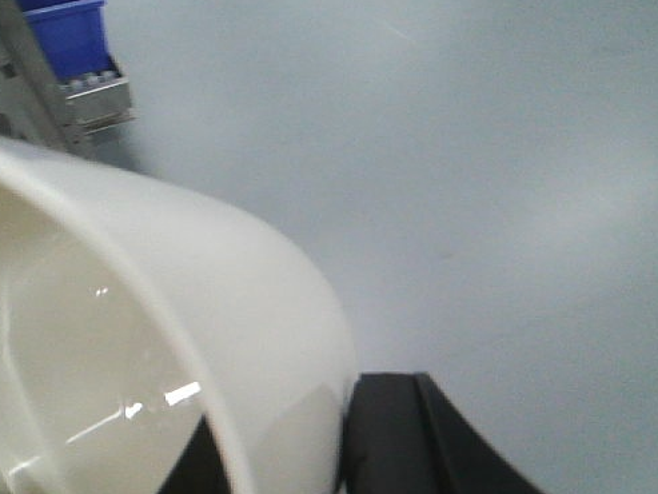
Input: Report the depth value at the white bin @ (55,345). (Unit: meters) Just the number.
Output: 0.18
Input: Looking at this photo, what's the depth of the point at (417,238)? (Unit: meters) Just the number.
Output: 1.38
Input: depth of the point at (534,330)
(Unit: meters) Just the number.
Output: 1.27
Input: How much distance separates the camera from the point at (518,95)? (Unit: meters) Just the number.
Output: 1.53
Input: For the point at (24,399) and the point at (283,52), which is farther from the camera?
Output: point at (283,52)
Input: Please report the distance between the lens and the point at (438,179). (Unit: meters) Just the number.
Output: 1.45
